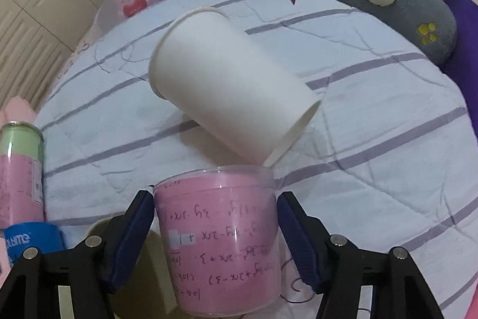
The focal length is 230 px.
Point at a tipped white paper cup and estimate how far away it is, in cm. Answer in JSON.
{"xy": [230, 90], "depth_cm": 11.0}
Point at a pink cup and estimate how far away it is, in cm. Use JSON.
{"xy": [219, 240], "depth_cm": 9.0}
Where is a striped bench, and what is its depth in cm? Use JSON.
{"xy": [388, 150], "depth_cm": 11.7}
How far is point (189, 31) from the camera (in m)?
0.12
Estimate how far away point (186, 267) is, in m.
0.09
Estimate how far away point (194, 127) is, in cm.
17.4
